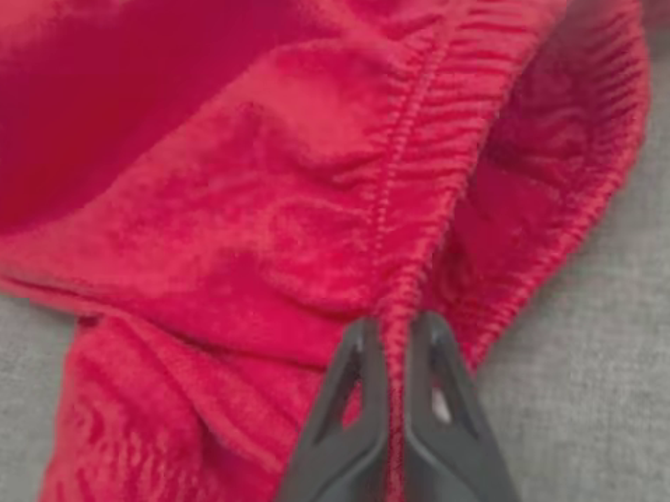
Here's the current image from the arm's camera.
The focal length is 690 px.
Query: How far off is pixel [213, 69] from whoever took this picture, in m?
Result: 0.140 m
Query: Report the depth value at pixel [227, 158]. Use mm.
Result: 135 mm
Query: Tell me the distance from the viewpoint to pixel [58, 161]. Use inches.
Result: 5.7 in
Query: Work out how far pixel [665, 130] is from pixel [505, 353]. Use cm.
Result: 6.2 cm
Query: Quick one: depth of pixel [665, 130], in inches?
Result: 5.7 in
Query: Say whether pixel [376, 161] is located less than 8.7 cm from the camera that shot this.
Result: No
